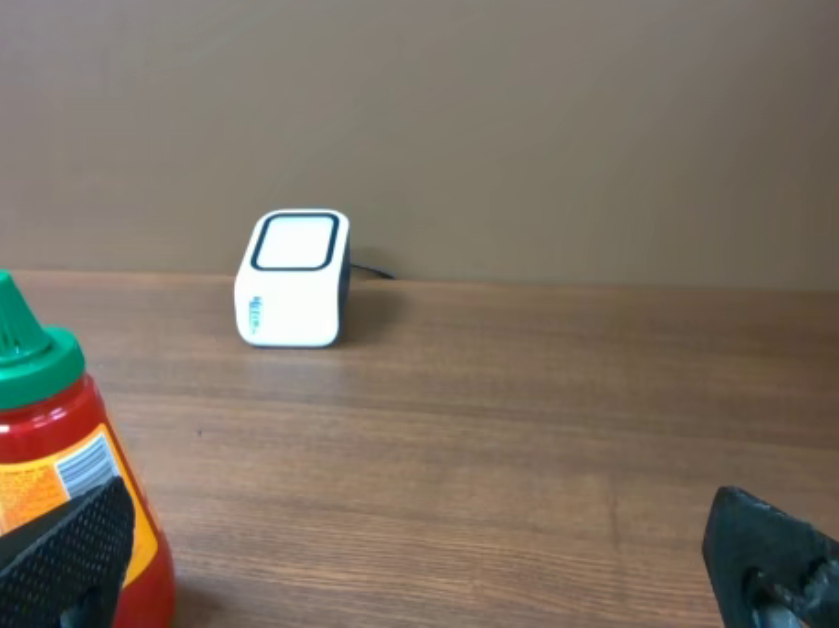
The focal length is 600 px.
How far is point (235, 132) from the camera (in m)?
0.599
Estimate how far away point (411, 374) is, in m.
0.477
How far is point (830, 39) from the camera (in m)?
0.502
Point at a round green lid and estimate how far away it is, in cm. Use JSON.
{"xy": [19, 368], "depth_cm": 20.6}
